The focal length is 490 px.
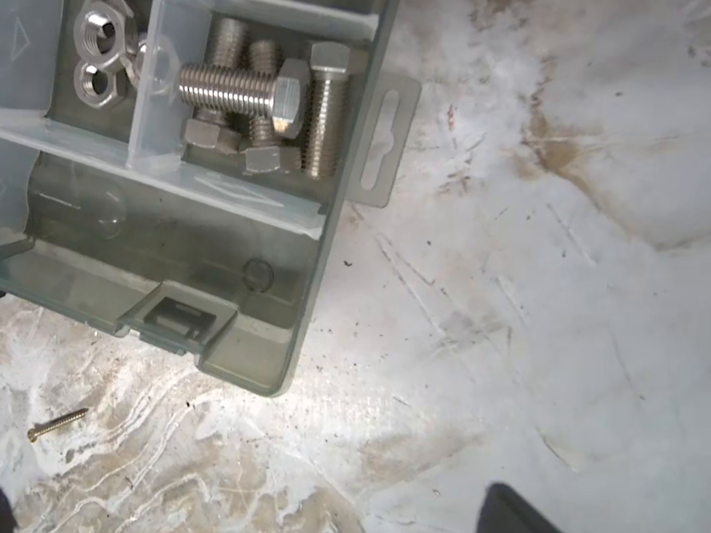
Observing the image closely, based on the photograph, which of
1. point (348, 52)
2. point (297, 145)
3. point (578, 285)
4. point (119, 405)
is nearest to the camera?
point (348, 52)

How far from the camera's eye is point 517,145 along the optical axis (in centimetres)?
21.2

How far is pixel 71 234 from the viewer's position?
0.226 m

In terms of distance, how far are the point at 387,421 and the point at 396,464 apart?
20mm

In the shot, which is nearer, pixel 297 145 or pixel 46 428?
pixel 297 145

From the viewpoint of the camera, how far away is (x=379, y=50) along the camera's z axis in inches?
6.22

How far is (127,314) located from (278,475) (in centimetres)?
11.6

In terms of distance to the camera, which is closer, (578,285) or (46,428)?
(578,285)

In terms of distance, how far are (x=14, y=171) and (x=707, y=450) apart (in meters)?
0.318

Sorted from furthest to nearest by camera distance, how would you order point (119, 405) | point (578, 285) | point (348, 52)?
1. point (119, 405)
2. point (578, 285)
3. point (348, 52)

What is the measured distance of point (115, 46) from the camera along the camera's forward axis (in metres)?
0.180

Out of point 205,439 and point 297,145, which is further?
point 205,439

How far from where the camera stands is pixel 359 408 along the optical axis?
0.242m

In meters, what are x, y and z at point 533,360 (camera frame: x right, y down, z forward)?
(0.072, 0.036, 0.233)

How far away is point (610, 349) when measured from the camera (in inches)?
9.09

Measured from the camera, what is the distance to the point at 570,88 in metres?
0.207

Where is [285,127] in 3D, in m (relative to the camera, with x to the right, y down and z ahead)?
(-0.027, -0.049, 0.179)

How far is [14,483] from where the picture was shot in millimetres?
265

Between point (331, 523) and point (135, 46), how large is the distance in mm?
233

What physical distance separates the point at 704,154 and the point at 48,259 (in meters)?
0.281

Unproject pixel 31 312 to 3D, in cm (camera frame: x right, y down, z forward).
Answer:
(-17.7, 2.4, 23.9)

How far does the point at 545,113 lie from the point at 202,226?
0.150 meters

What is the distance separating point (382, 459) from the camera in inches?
9.77
